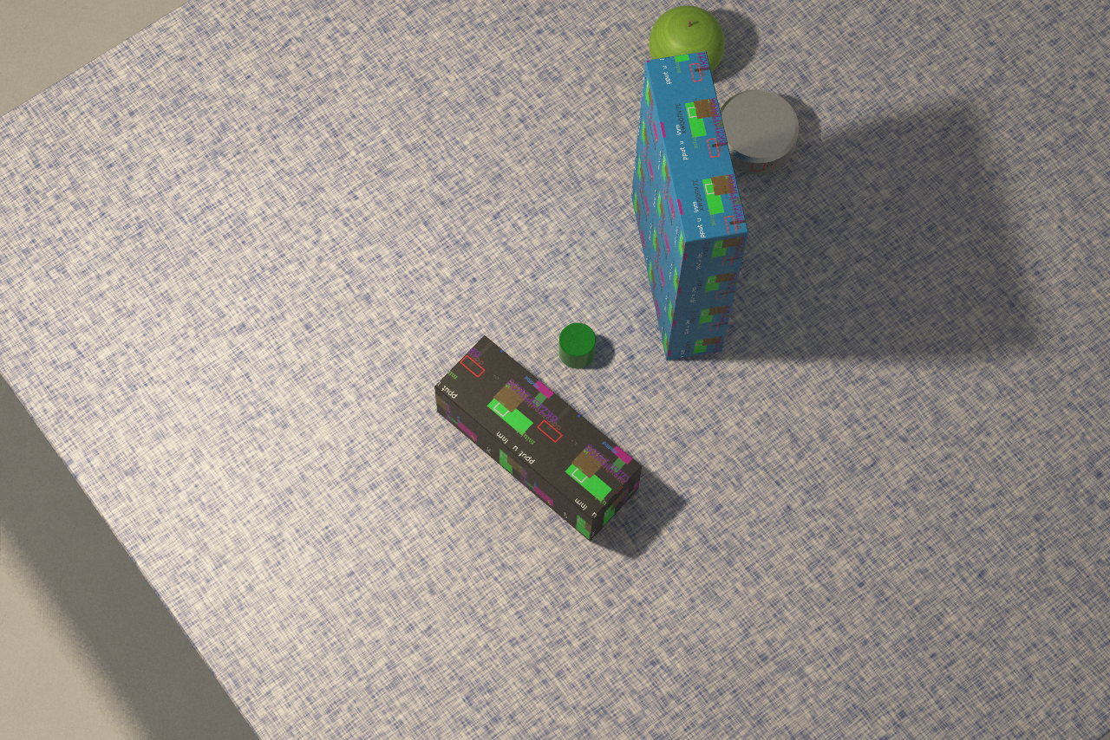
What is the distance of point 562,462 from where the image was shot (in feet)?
6.898

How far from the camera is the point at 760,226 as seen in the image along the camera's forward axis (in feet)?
7.459

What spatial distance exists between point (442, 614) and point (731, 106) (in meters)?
0.605

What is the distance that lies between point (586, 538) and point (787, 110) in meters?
0.497

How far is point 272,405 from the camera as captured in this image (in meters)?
2.195

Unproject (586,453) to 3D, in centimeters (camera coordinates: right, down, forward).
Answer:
(3.0, 7.9, 210.6)

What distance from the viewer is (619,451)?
6.914ft

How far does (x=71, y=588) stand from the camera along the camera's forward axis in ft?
9.220

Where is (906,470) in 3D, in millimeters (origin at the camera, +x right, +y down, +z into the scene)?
(345, 99, 2179)

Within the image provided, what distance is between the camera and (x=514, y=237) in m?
2.265

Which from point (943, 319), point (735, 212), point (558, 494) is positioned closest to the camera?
point (735, 212)

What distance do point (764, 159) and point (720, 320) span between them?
0.700ft

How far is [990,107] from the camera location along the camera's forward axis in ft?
7.635

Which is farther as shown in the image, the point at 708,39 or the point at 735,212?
the point at 708,39

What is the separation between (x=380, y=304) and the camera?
88.05 inches

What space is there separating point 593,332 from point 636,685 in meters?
0.351

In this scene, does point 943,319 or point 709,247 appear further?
point 943,319
